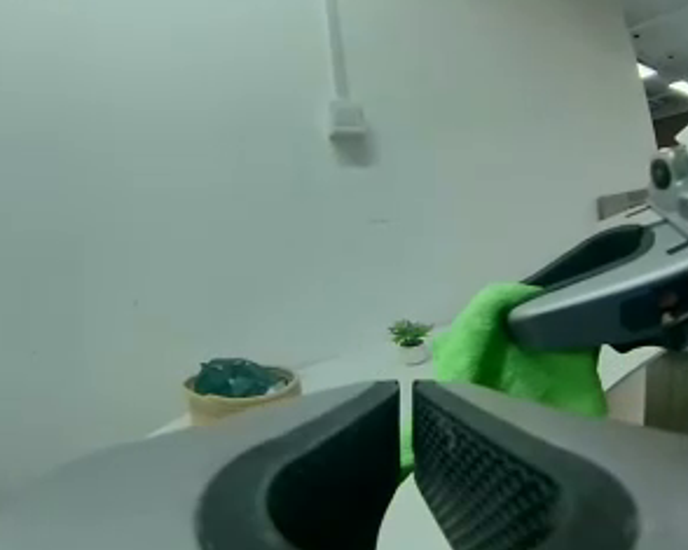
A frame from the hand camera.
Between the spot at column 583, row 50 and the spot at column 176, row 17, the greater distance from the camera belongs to the spot at column 583, row 50.
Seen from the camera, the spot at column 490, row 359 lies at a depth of 17.8 cm.
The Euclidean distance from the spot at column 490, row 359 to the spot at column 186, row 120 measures 78.7 cm.
